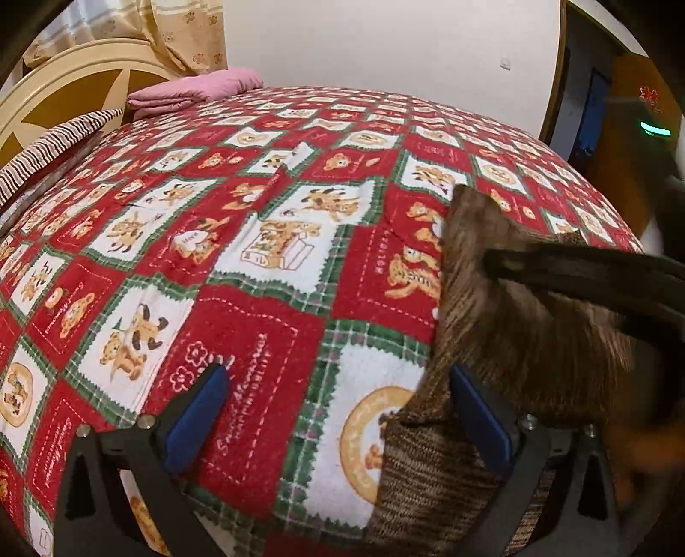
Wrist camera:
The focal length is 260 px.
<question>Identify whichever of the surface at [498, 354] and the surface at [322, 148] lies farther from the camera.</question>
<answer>the surface at [322, 148]</answer>
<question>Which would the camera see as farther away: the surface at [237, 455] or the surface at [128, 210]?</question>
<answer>the surface at [128, 210]</answer>
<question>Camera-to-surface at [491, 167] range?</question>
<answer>303mm</answer>
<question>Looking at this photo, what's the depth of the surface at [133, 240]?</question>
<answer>180mm</answer>
